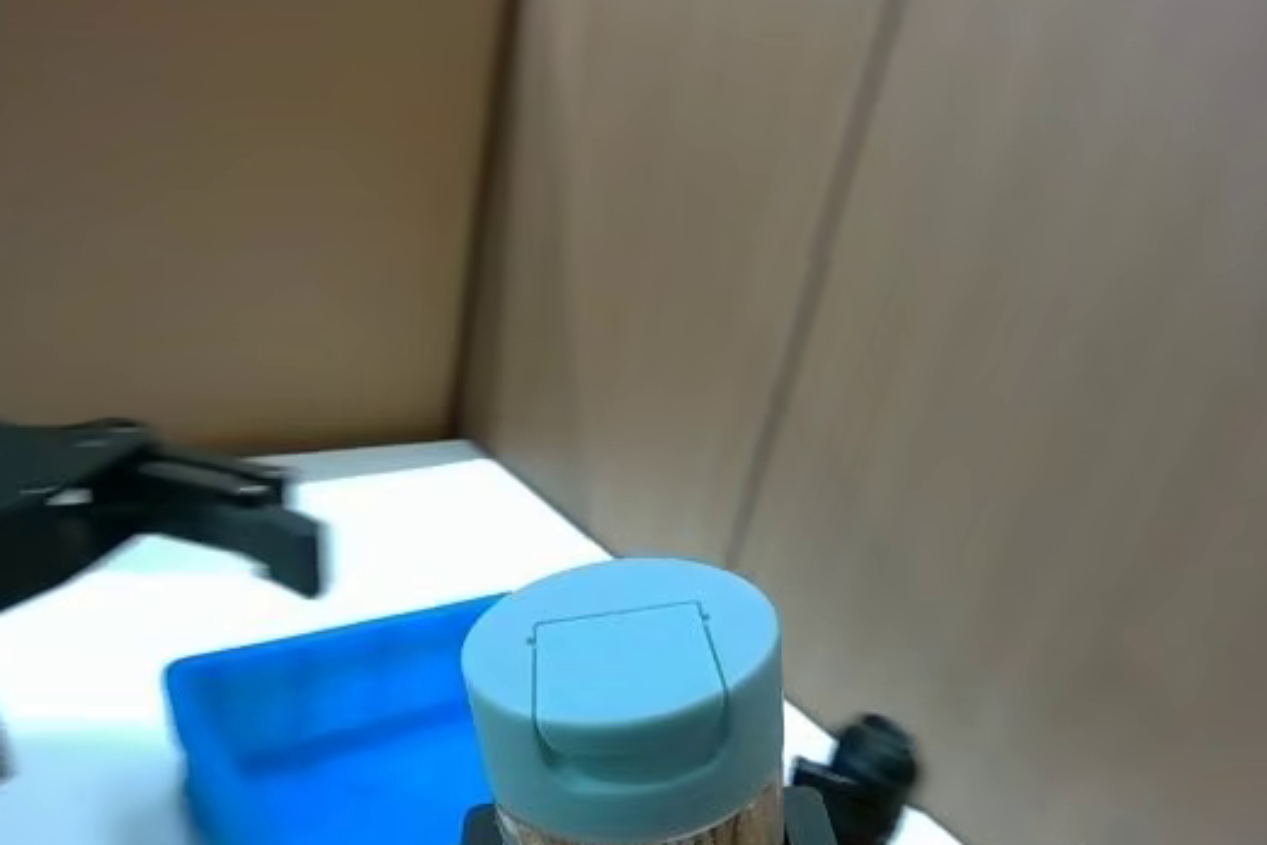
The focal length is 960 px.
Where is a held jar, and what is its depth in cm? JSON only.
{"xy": [629, 778], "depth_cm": 12.0}
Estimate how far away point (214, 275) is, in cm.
76.0
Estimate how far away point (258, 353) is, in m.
0.815
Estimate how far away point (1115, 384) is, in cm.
48.4
